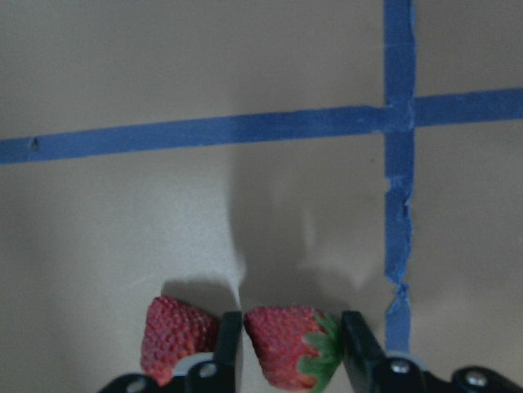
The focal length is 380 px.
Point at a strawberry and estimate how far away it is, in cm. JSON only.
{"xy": [297, 340], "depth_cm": 12.8}
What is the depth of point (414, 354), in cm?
15.3
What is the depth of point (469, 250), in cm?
13.8
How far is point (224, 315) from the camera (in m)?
0.154
